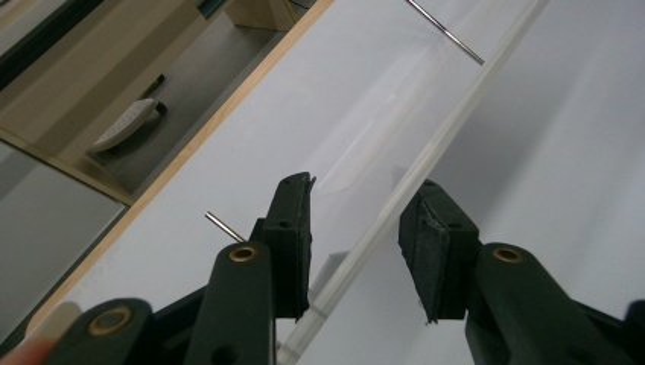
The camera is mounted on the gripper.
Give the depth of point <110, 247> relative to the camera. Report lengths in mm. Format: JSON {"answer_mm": 405}
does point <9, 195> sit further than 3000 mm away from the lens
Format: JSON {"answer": false}
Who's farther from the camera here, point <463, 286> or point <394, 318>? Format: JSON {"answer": "point <394, 318>"}
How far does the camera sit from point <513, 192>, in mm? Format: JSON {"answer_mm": 250}
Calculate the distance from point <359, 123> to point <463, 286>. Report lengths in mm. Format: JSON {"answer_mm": 286}
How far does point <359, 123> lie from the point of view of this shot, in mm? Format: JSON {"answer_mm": 350}
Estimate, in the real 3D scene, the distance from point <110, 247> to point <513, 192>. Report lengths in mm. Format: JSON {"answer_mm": 442}
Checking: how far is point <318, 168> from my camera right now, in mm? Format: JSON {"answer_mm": 340}
